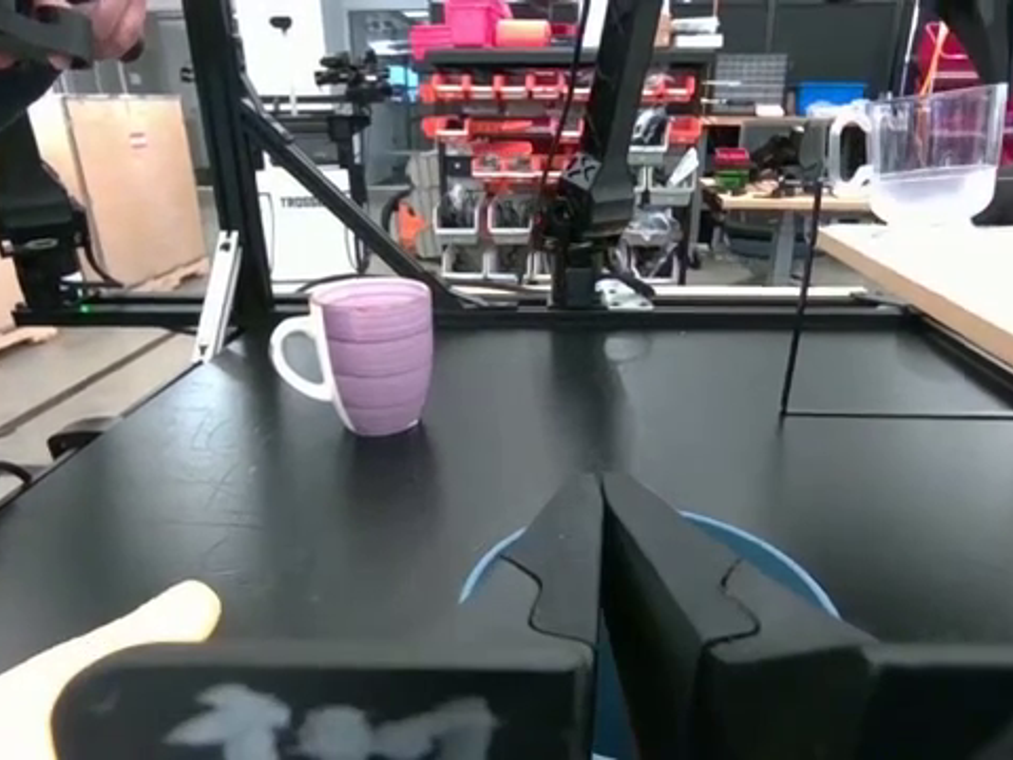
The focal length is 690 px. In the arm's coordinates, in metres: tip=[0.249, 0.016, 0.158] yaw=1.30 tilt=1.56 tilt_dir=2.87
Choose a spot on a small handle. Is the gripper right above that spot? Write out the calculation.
Small handle: at (302, 326)
Spot straight below the gripper: below the picture
Gap right in the picture ≈ -0.180 m
Gap up in the picture ≈ 0.387 m
Picture right, in the arm's axes = (cos(yaw), sin(yaw)) = (cos(1.30), sin(1.30)) = (0.267, 0.964)
Picture up, in the arm's axes = (-sin(yaw), cos(yaw)) = (-0.964, 0.267)
Move = gap right × picture right + gap up × picture up = -0.180 × (0.267, 0.964) + 0.387 × (-0.964, 0.267) = (-0.421, -0.070) m
New position = tip + move = (0.249, 0.016) + (-0.421, -0.070) = (-0.172, -0.054) m
Length of the move = √((-0.421)² + (-0.070)²) = 0.427 m
Lined up (within 0.02 m)? 0.427 ≥ 0.02, so no
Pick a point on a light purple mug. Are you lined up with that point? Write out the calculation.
Light purple mug: at (368, 319)
Spot straight below the gripper: below the picture
Gap right in the picture ≈ -0.126 m
Gap up in the picture ≈ 0.363 m
Picture right, in the arm's axes = (cos(yaw), sin(yaw)) = (cos(1.30), sin(1.30)) = (0.267, 0.964)
Picture up, in the arm's axes = (-sin(yaw), cos(yaw)) = (-0.964, 0.267)
Move = gap right × picture right + gap up × picture up = -0.126 × (0.267, 0.964) + 0.363 × (-0.964, 0.267) = (-0.384, -0.025) m
New position = tip + move = (0.249, 0.016) + (-0.384, -0.025) = (-0.135, -0.009) m
Length of the move = √((-0.384)² + (-0.025)²) = 0.385 m
Lined up (within 0.02 m)? 0.385 ≥ 0.02, so no
